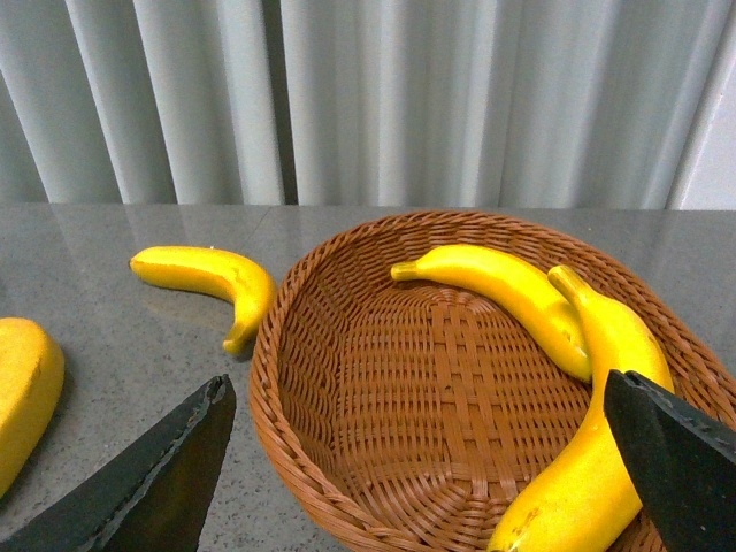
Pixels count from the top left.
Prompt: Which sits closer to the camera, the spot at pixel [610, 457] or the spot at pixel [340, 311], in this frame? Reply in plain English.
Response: The spot at pixel [610, 457], I think.

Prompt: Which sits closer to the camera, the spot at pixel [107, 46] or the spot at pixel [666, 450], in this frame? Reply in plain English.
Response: The spot at pixel [666, 450], I think.

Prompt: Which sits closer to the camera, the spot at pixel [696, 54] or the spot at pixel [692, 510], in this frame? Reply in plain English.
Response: The spot at pixel [692, 510], I think.

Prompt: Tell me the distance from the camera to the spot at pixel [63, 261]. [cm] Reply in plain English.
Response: The depth is 49.9 centimetres.

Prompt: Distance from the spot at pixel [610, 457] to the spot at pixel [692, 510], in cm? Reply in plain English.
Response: It comes to 13.7 centimetres.

